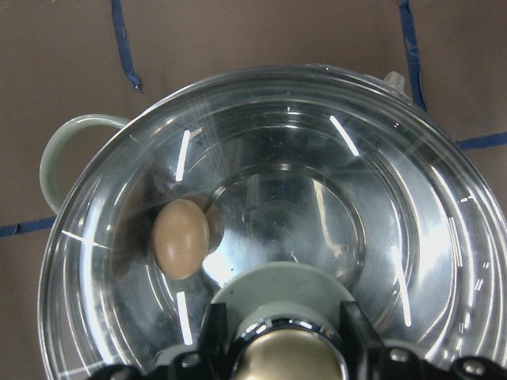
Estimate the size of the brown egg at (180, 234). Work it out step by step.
Physical size ~ 5.9 cm
Edge pixels: (180, 199), (180, 279)
Size in the image = 279 - 199 = 80 px
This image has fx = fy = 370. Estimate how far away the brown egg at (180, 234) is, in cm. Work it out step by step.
Depth = focal length * physical size / size in the image = 370 * 5.9 / 80 = 27.3 cm
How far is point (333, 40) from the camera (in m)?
0.308
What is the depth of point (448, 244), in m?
0.210
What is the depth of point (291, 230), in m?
0.294
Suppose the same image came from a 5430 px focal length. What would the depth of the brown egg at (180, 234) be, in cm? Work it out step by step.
Depth = focal length * physical size / size in the image = 5430 * 5.9 / 80 = 400.5 cm
